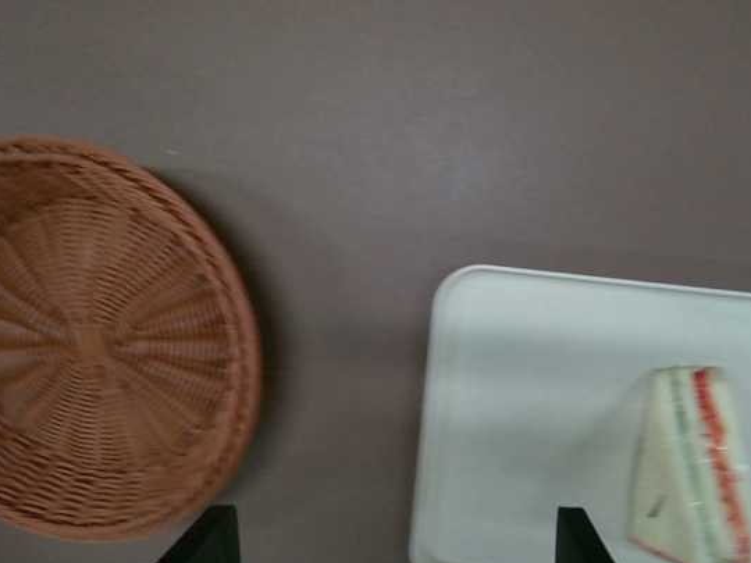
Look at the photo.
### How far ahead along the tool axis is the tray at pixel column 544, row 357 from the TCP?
250 millimeters

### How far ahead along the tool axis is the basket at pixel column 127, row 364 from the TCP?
261 millimeters

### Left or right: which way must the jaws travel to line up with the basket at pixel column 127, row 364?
left

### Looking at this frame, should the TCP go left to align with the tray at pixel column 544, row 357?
no

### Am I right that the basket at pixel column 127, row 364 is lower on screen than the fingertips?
no

